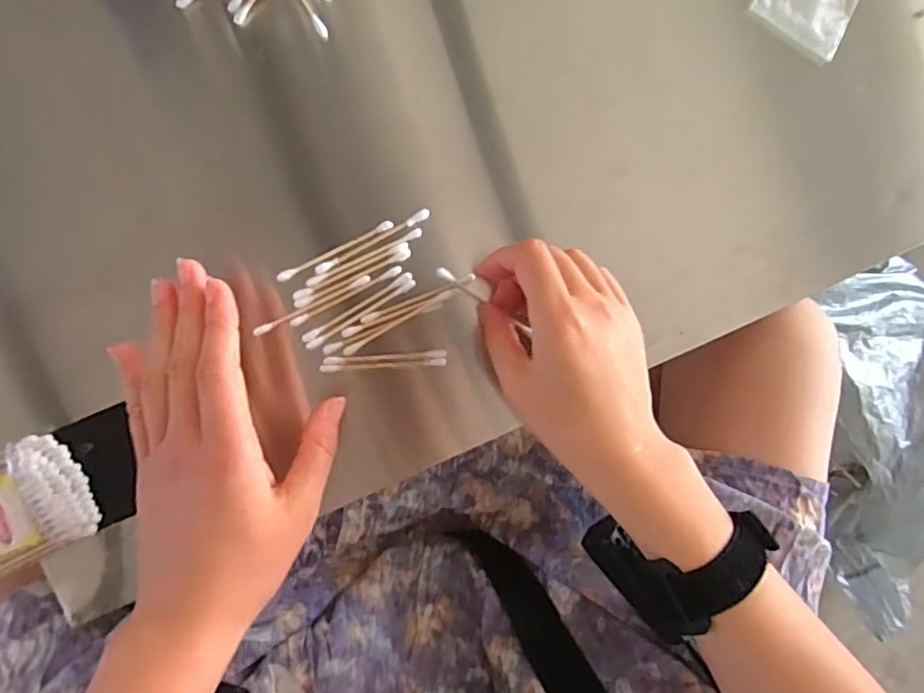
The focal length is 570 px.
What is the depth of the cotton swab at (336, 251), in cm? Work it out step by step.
Edge pixels: (277, 281), (394, 224)
Real size ≈ 7.5 cm
Size in pixels = √((394 - 277)² + (281 - 224)²) = 130 px
Depth = focal length · real size / size in pixels = 570 · 7.5 / 130 = 32.9 cm
